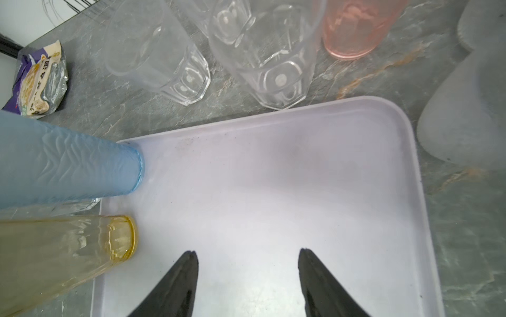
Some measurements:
<question>how far r the fingers from the tray at pixel (255, 187)
Answer in cm.</question>
<answer>10.3cm</answer>
<question>how far r the fingers from the tall ribbed blue tumbler at pixel (58, 164)
Answer in cm.</question>
<answer>19.8cm</answer>
